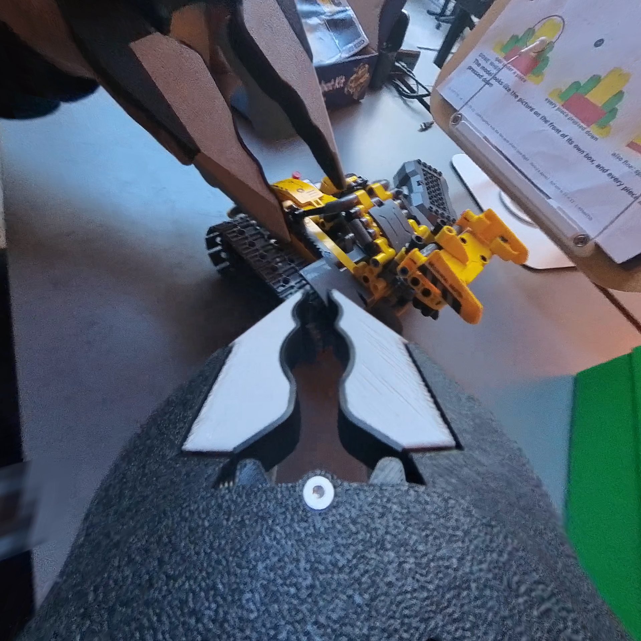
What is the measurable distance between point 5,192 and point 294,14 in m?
0.25

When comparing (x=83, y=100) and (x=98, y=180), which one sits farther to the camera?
(x=83, y=100)

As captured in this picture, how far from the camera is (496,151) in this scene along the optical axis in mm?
291

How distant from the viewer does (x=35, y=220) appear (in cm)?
20.3

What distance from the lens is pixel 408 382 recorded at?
0.08 metres

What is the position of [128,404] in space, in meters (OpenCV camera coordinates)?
(-0.117, 0.051, 0.164)

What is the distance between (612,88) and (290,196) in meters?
0.32

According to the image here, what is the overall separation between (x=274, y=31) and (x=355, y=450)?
19.0 centimetres

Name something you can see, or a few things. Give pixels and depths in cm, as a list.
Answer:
- dark box (347, 76): 36.6 cm
- grey side panel (317, 274): 15.8 cm
- vehicle (364, 235): 16.3 cm

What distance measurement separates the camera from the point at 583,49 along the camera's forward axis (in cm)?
25.5

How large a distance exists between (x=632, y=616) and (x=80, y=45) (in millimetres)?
366

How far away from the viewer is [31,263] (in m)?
0.19

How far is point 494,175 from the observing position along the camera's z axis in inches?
12.00

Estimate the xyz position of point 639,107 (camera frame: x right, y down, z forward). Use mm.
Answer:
(282, -188, 238)

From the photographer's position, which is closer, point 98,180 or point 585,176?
point 98,180

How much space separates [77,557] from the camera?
0.151 feet

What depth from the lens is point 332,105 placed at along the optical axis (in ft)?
1.27

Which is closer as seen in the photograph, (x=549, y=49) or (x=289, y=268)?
(x=289, y=268)
